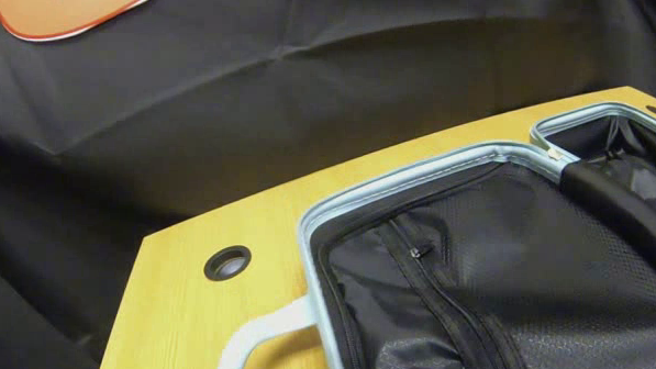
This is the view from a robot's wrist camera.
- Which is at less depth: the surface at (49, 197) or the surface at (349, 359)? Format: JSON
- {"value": "surface at (349, 359)"}
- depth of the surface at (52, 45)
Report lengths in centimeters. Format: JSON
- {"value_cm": 32.4}
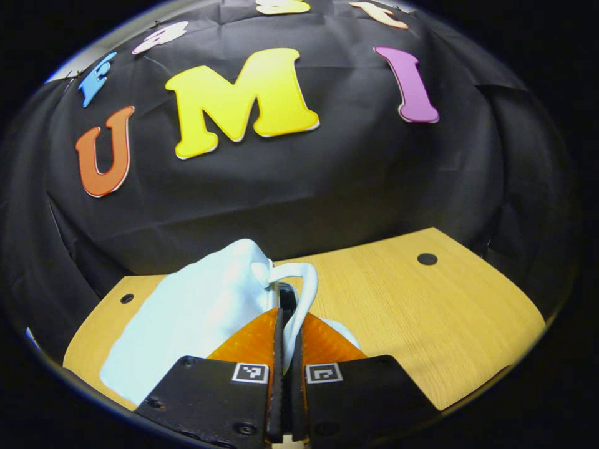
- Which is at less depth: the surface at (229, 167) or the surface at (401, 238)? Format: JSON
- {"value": "surface at (229, 167)"}
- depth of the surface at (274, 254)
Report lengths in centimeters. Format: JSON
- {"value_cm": 51.4}
